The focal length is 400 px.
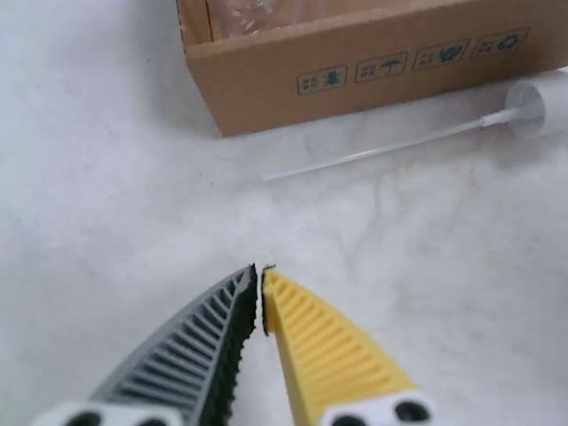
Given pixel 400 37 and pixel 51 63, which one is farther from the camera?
pixel 51 63

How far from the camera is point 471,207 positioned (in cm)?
22.0

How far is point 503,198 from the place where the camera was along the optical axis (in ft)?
0.717

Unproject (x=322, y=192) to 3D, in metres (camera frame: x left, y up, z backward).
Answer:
(-0.021, 0.014, -0.232)

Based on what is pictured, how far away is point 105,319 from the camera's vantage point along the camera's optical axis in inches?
8.73

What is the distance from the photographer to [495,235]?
0.213 metres

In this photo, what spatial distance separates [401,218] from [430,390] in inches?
3.43

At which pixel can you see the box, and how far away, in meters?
(373, 67), 0.200 meters

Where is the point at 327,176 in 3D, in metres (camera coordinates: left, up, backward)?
(-0.025, 0.023, -0.235)

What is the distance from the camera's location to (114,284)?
228 millimetres

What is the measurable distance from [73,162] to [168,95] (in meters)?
0.073

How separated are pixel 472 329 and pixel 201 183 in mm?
168

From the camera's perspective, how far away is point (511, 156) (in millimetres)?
225

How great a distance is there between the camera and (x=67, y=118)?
0.866 feet

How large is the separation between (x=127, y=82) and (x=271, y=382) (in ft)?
0.689

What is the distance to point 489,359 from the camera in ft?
0.641
